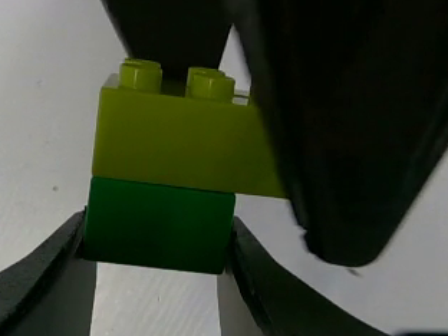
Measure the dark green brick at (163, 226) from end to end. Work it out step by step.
Physical size ≈ 3.1 cm
Edges: (86, 217), (228, 235)
Apparent size = √((228 - 86)² + (235 - 217)²) = 143 px
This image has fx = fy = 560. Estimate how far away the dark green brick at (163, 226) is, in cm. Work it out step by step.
Distance from the camera = focal length · physical size / apparent size = 560 · 3.1 / 143 = 12.1 cm
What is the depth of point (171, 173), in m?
0.120
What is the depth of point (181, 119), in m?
0.117
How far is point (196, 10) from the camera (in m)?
0.149
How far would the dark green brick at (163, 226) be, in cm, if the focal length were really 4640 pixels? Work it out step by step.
Distance from the camera = focal length · physical size / apparent size = 4640 · 3.1 / 143 = 100.6 cm
